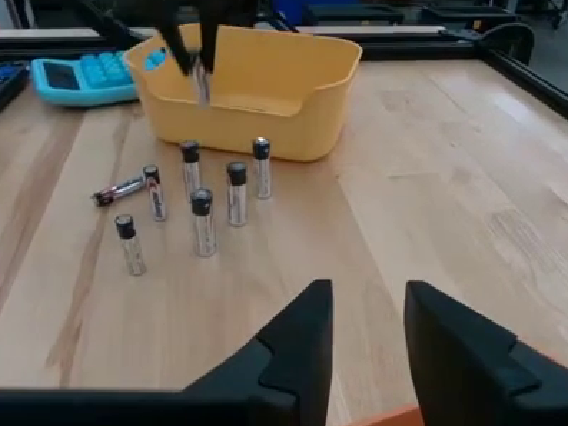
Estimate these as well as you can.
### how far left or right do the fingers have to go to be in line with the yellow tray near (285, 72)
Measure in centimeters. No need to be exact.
left: 6 cm

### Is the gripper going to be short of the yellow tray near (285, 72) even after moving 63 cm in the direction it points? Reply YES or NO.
NO

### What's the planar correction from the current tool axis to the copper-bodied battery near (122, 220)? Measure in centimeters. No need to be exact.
left: 13 cm, down: 4 cm

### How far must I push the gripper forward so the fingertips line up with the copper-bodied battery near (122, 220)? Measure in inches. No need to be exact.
6 in

